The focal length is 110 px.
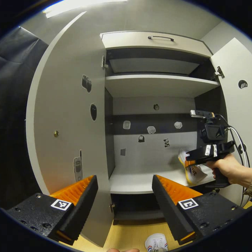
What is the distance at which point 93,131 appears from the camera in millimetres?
234

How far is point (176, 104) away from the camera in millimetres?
568

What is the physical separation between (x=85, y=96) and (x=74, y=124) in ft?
0.241

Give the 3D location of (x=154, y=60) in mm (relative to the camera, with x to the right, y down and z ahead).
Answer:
(141, -363, 452)

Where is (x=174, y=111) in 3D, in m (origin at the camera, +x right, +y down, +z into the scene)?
(0.267, -0.093, 0.571)

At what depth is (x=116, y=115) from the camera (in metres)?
0.591

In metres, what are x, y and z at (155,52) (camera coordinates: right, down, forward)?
(0.128, -0.359, 0.371)

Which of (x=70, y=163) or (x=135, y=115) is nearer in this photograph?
(x=70, y=163)

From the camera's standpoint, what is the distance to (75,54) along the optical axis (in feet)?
0.448

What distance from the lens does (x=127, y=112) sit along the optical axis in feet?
1.925

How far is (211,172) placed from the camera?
356mm

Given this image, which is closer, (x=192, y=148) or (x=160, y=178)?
(x=160, y=178)

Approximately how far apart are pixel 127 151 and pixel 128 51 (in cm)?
56.6

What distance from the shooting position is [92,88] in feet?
0.757

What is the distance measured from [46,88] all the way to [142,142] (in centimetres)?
55.0

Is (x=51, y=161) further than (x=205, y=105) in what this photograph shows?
No

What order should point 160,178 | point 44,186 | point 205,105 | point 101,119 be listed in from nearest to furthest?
1. point 44,186
2. point 160,178
3. point 101,119
4. point 205,105

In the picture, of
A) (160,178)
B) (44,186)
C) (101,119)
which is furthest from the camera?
(101,119)

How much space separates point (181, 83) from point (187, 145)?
15.93 inches

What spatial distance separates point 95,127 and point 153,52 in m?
0.425

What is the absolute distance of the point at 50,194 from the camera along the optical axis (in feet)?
0.248

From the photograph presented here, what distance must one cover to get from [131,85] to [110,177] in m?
0.460

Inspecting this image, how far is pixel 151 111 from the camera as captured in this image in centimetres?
57.9
